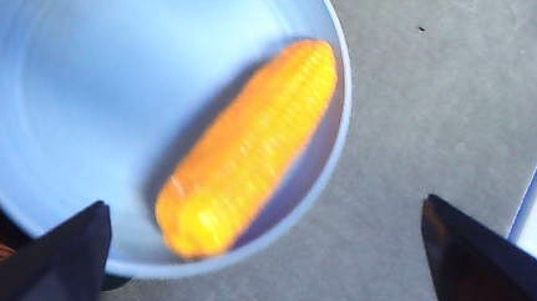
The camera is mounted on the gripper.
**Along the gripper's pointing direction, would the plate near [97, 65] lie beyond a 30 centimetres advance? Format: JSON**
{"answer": false}

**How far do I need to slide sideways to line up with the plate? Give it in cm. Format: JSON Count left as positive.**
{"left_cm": 10.3}

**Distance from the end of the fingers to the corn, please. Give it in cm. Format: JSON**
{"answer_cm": 18.3}

